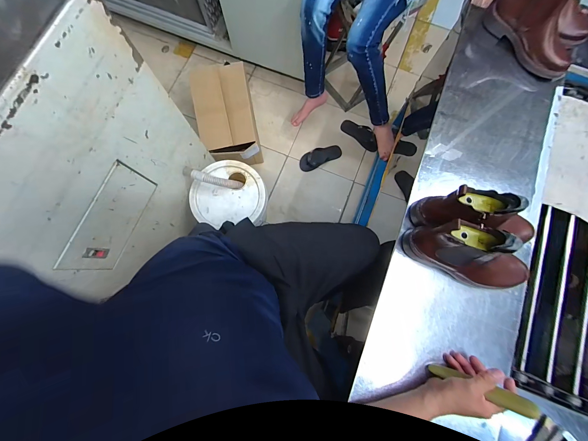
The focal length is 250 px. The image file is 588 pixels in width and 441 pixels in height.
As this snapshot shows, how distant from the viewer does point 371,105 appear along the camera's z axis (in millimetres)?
1027

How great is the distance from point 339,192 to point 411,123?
1.540 feet

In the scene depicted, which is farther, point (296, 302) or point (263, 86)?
point (263, 86)

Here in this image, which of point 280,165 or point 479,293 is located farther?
point 280,165

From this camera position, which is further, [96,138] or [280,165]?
[280,165]

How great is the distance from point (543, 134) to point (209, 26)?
1.517m

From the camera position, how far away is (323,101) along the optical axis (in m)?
1.266

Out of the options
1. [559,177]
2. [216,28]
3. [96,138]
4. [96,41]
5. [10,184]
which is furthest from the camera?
[216,28]

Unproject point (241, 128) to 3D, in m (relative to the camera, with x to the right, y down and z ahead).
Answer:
(-0.252, -0.442, 1.184)

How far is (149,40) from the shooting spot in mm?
1463

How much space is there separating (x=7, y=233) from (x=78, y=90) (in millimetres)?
302

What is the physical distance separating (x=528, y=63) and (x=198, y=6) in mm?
1408

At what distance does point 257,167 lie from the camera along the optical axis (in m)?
1.368

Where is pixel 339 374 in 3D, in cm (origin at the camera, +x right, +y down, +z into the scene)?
(11.2, 37.6, 60.3)

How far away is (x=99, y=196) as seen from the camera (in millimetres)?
617

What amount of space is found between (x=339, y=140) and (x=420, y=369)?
122.0 centimetres

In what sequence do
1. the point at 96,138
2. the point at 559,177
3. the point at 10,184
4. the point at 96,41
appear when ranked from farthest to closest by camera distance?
1. the point at 559,177
2. the point at 96,138
3. the point at 96,41
4. the point at 10,184

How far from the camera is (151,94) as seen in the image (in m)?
0.650

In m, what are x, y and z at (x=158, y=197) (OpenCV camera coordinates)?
(-0.464, -0.078, 0.844)

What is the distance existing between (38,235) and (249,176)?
2.108ft

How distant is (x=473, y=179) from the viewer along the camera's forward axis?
1.959ft

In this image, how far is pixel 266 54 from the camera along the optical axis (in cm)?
124.8

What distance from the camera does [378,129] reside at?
1194 mm
